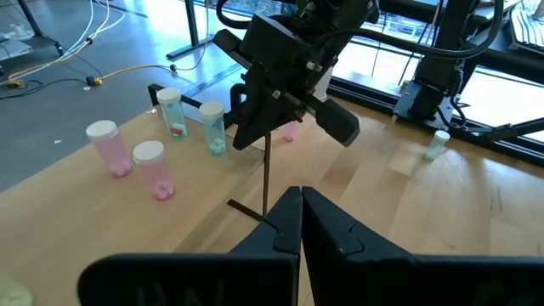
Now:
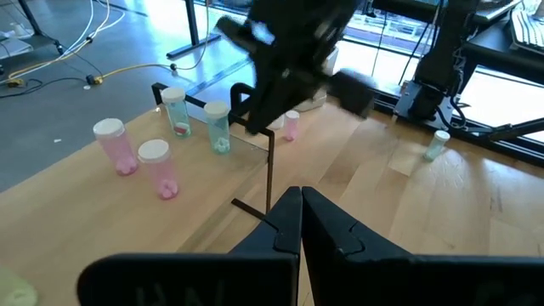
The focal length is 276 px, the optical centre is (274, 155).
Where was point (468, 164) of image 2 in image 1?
[468, 164]
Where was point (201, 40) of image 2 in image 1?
[200, 41]
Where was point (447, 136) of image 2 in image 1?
[447, 136]
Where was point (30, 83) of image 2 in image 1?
[30, 84]
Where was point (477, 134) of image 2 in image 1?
[477, 134]
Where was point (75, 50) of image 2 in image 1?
[75, 51]
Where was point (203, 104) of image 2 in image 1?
[199, 104]
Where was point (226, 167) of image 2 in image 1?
[223, 167]
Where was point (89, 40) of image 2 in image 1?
[89, 41]
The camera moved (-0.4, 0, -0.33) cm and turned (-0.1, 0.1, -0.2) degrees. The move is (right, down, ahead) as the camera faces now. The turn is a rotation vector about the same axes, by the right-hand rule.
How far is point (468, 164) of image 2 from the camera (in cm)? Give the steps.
Same point in image 1: (468, 164)
Lens distortion: small
Corrected for the turn = (468, 164) rotated by (0.1, -0.1, 0.2) degrees = (467, 164)
Shift in x = 467 − 468 = -1 px, too small to triangulate
Depth by eye ≈ 57.4 cm
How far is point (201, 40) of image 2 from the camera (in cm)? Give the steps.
Same point in image 1: (200, 41)
Lens distortion: small
Corrected for the turn = (200, 41) rotated by (0.1, -0.1, 0.2) degrees = (200, 40)
Shift in x = 200 − 201 = -1 px, too small to triangulate
Depth by eye ≈ 313.5 cm
